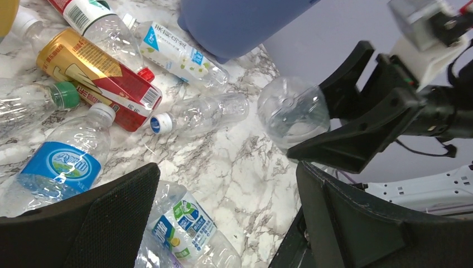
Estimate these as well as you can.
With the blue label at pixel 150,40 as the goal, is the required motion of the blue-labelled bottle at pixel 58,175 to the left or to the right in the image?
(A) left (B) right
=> B
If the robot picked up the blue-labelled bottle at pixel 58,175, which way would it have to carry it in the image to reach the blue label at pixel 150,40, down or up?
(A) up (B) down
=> A
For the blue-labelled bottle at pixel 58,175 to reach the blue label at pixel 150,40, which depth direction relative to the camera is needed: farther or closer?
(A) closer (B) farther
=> B
